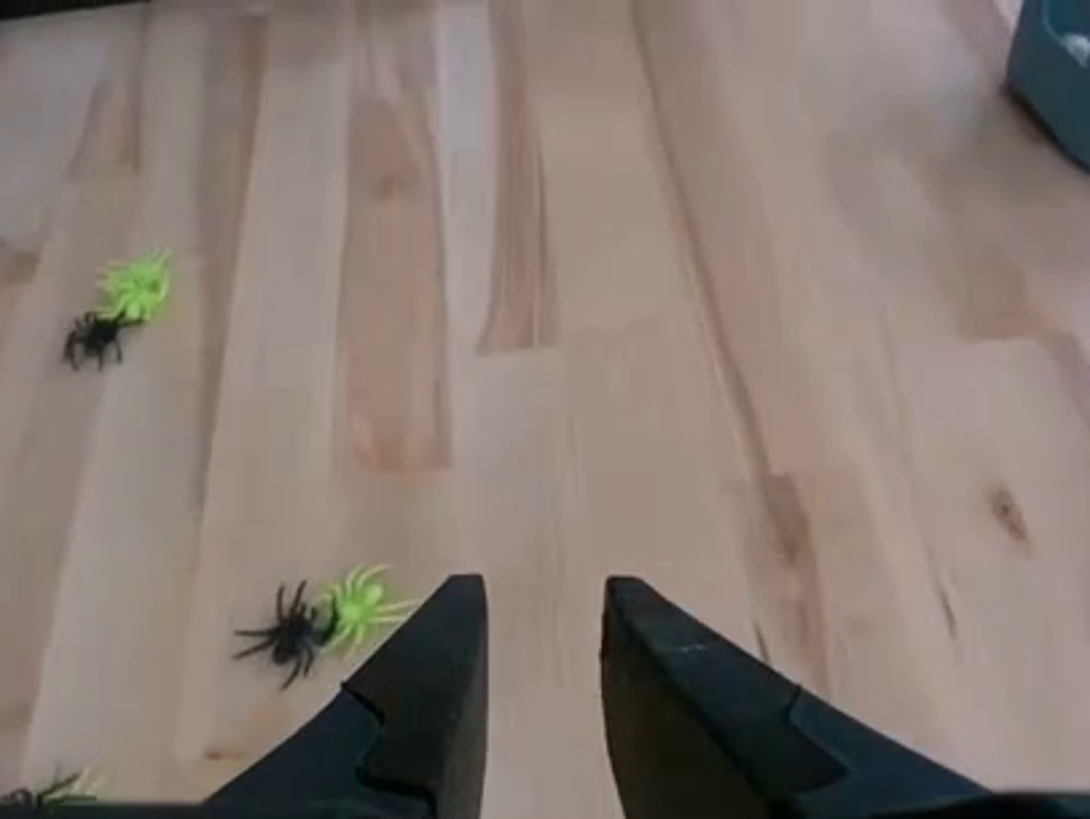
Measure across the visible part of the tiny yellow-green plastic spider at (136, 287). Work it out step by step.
Real size ≈ 2.9 cm
Opposite edges: (100, 287), (170, 287)
Size in pixels = 170 - 100 = 70 px
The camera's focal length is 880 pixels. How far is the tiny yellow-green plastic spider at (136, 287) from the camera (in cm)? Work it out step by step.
Depth = focal length · real size / size in pixels = 880 · 2.9 / 70 = 36.5 cm
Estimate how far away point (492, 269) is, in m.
0.345
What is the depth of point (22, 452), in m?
0.319
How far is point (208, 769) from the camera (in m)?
0.251
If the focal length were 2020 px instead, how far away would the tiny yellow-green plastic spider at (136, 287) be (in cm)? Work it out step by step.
Depth = focal length · real size / size in pixels = 2020 · 2.9 / 70 = 83.7 cm
